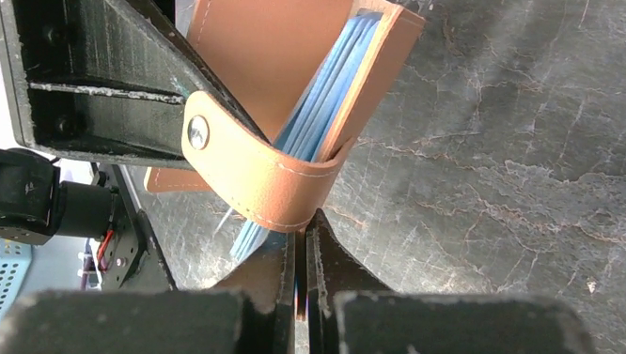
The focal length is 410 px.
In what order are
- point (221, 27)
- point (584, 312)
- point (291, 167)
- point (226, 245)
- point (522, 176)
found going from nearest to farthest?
point (291, 167)
point (221, 27)
point (584, 312)
point (522, 176)
point (226, 245)

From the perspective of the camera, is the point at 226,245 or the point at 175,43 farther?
the point at 226,245

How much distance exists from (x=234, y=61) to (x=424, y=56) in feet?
0.451

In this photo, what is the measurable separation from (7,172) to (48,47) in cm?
34.7

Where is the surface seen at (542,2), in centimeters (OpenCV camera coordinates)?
(10.9, -8.3, 19.1)

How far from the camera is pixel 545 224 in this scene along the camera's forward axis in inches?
6.85

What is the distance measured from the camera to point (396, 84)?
0.796 feet

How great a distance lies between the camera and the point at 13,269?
0.705m

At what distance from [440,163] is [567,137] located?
5.8 centimetres

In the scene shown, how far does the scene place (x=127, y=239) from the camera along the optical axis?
444 millimetres

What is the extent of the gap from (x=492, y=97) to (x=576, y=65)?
1.45 inches

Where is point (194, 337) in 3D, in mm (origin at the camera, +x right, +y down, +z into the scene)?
(-9, 13, 32)

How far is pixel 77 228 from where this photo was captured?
447 mm

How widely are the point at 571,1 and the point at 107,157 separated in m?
0.205

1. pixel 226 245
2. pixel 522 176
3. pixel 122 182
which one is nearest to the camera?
pixel 522 176

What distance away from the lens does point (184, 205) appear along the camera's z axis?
39.0 centimetres

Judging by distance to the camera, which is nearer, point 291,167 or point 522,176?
point 291,167

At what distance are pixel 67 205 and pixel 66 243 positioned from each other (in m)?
0.233

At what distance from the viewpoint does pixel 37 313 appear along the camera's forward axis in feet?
0.108

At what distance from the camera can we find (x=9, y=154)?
40.0cm

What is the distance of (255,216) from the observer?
0.105 meters

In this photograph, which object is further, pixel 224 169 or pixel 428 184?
pixel 428 184

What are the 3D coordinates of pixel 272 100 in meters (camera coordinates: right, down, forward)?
(-0.014, -0.026, 0.139)
